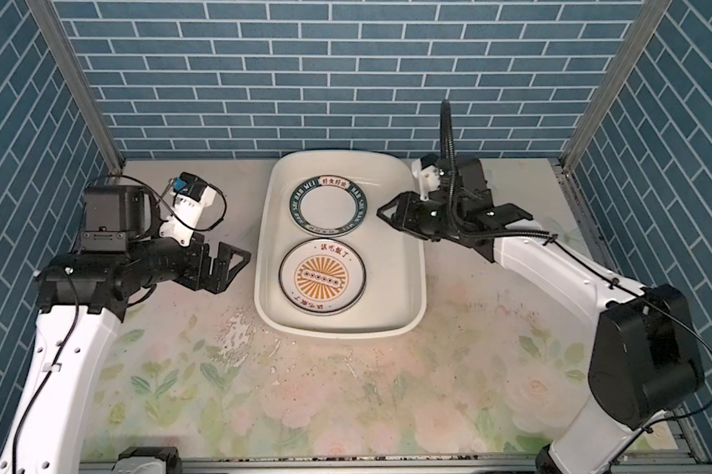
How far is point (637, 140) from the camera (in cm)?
101.2
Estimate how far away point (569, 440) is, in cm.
62.0
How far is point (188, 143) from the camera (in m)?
1.24
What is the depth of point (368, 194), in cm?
114.0
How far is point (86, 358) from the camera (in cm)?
44.0
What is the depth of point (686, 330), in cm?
46.1
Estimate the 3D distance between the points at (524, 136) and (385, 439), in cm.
81.7
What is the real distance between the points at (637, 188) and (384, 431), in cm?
73.3
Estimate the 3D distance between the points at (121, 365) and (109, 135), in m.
0.58
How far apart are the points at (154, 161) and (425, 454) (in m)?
0.94
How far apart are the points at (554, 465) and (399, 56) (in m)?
0.80
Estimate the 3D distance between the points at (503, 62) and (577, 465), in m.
0.78
